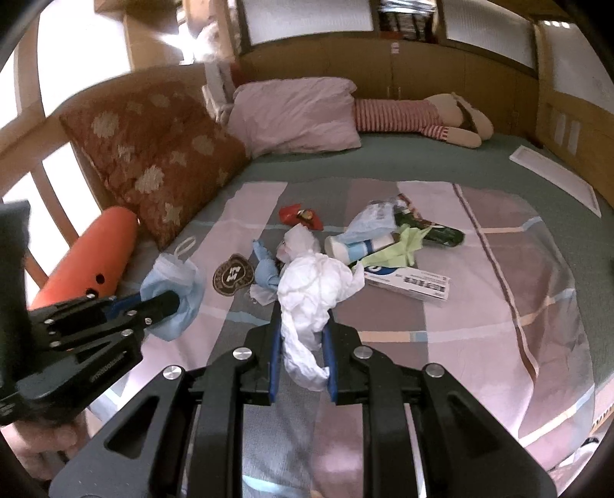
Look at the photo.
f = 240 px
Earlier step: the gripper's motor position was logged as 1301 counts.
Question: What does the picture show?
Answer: A black gripper works over a plaid-covered bed scattered with wrappers, small items and cushions.

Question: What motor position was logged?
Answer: The logged motor position was 1301 counts.

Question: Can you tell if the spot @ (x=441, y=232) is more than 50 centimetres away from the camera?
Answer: no

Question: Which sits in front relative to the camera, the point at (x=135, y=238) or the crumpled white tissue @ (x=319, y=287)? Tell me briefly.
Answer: That's the crumpled white tissue @ (x=319, y=287).

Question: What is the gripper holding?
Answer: The gripper is holding a crumpled piece of thin white material, like a tissue or plastic.

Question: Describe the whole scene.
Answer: A black gripper holds crumpled white material above a bed with a plaid cover. A pile of small items and wrappers lies in the middle of the bed, with a round dark item and a pale blue face mask to its left. Cushions and a striped soft toy sit toward the back, near wooden panels.

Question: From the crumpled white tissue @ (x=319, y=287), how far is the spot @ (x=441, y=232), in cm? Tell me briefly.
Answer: Approximately 31.0 centimetres.

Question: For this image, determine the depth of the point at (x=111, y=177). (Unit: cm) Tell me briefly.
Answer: Close to 39.5 centimetres.

